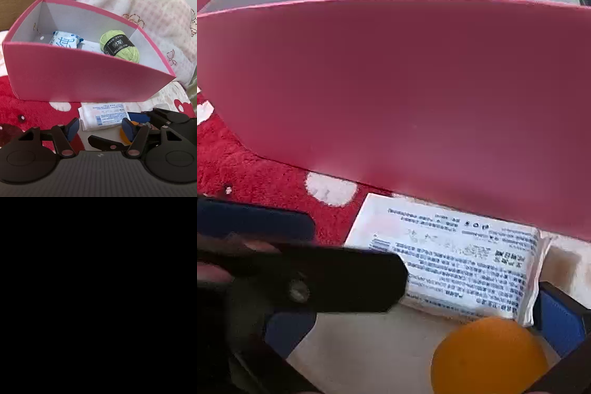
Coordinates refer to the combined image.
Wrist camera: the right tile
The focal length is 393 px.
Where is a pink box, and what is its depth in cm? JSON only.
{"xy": [504, 130], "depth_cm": 12.4}
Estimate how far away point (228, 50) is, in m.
0.146
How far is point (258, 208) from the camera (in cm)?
14.6
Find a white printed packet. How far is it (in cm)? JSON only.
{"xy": [456, 257], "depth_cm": 15.1}
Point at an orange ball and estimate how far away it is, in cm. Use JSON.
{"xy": [488, 356], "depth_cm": 11.6}
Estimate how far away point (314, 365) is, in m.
0.152
